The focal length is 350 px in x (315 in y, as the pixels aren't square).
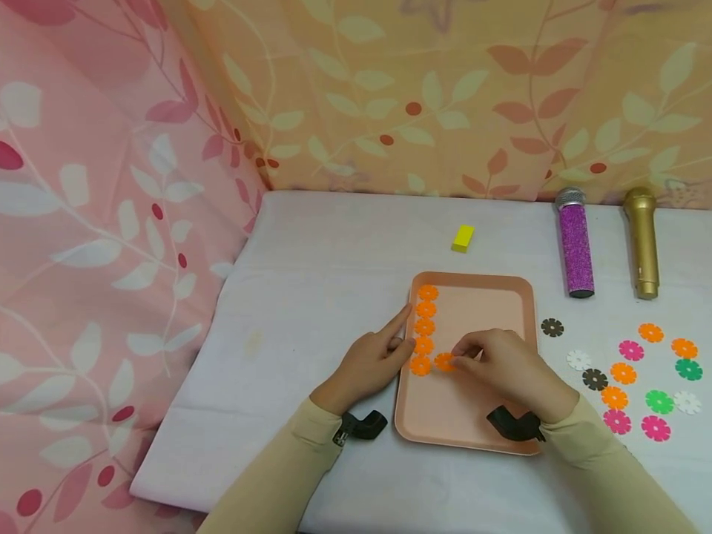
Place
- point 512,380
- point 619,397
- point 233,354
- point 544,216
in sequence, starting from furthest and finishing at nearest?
point 544,216, point 233,354, point 619,397, point 512,380

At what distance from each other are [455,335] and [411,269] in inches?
6.07

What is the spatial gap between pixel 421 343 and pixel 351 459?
0.193m

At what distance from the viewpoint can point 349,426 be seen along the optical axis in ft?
1.463

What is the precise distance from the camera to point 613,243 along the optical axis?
56.7 centimetres

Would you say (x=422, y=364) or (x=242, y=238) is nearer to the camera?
(x=422, y=364)

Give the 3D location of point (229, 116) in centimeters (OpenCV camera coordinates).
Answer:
(-21.5, -28.6, 62.5)

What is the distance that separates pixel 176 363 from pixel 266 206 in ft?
1.157

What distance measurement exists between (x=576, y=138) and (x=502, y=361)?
42.5 centimetres

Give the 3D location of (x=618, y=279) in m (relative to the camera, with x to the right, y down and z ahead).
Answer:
(0.433, 0.024, 0.528)

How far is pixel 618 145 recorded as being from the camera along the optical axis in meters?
0.514

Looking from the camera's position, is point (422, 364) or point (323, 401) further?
point (422, 364)

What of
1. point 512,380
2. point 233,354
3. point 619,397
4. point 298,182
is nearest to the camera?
point 512,380

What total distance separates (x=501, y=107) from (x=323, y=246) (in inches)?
15.41

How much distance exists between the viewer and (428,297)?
1.853 ft

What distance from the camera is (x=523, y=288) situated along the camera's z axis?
0.516 meters

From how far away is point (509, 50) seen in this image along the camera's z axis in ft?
1.374

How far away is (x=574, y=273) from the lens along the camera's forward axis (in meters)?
0.513

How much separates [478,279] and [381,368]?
8.86 inches

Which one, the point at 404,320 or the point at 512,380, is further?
the point at 404,320

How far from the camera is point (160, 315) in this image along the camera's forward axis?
0.498m

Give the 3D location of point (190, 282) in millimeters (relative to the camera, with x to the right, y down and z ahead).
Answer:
(-240, 26, 543)

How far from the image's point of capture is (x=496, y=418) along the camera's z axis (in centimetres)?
38.1
